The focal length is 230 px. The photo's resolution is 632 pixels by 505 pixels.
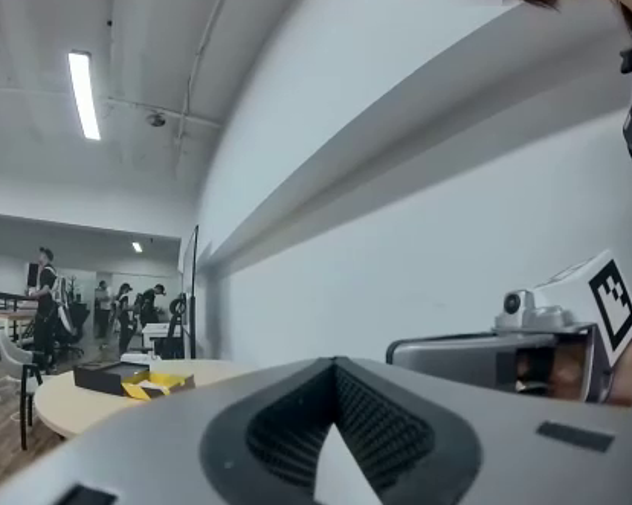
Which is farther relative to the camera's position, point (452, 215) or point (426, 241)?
point (426, 241)

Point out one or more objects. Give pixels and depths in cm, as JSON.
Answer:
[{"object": "boxes", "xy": [144, 383], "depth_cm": 71.4}]

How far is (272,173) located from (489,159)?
0.72 meters

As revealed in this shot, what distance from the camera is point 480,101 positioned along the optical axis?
1.294ft

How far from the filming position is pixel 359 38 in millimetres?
505

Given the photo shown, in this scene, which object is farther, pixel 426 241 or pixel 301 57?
pixel 301 57

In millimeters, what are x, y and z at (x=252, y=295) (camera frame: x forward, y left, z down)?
(1376, 388, 262)

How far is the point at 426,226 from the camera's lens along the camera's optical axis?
516mm

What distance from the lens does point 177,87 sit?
6.385 feet

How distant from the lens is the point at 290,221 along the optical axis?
3.466 feet

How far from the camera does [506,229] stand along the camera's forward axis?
1.204 ft

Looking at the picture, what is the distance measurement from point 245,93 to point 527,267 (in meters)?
2.10

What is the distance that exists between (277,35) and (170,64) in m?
1.29

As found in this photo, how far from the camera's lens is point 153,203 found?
126.75 inches

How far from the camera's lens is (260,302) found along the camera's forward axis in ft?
4.17

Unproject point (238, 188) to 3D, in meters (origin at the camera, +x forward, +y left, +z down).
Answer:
(1.271, 0.446, -0.368)

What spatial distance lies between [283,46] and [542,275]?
1.59 metres

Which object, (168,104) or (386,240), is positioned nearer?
(386,240)
